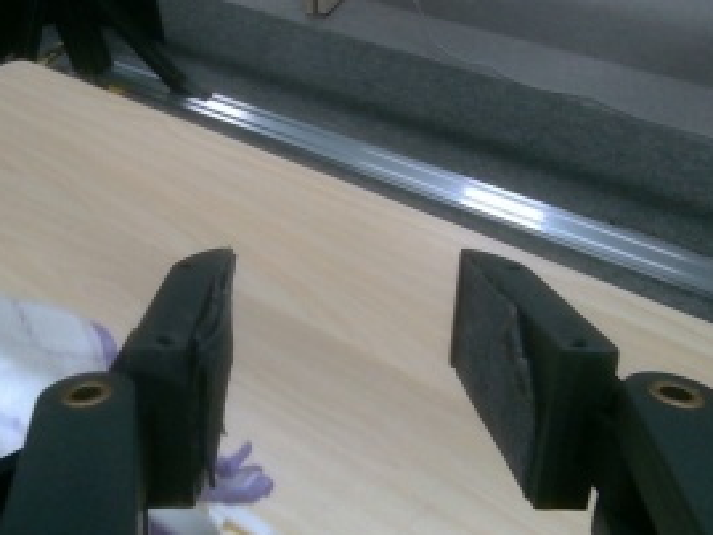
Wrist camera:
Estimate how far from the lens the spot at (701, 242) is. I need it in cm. 120.6 centimeters
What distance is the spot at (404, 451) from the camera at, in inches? 12.6 inches
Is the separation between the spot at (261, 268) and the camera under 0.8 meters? Yep
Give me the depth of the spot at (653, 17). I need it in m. 1.664 meters
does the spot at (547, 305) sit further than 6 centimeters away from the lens Yep
